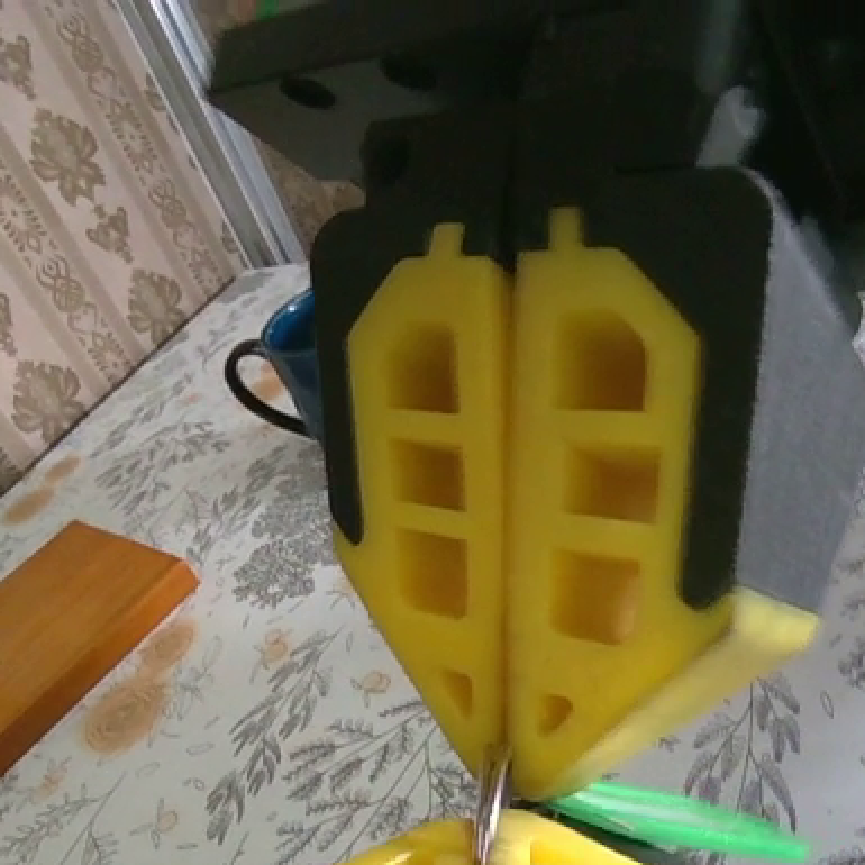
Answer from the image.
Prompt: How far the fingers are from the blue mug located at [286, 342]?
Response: 42.8 centimeters

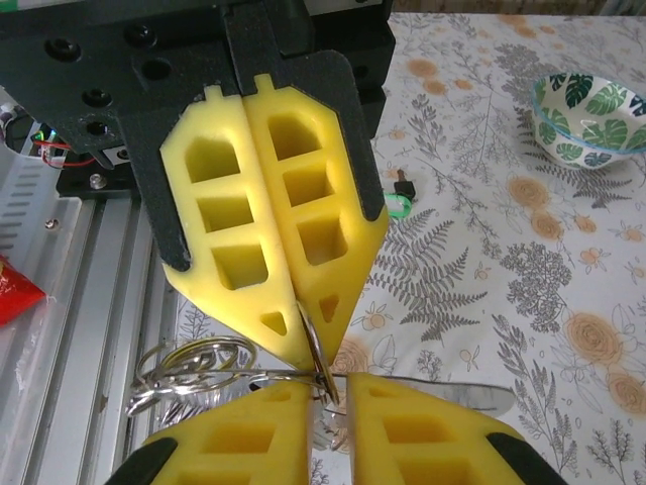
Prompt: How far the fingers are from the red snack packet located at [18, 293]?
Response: 27.3 centimeters

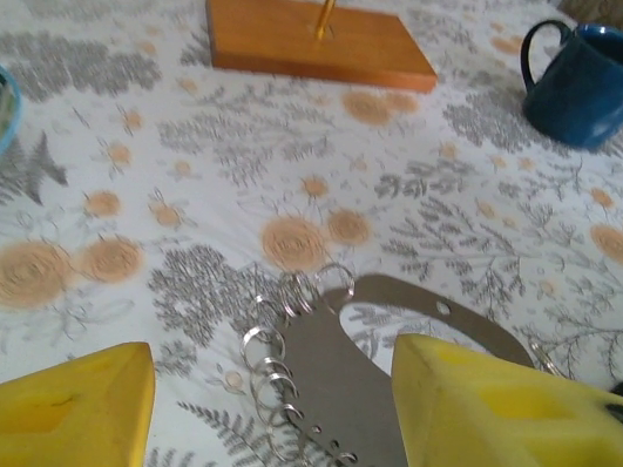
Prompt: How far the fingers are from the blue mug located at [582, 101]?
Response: 42.7 centimeters

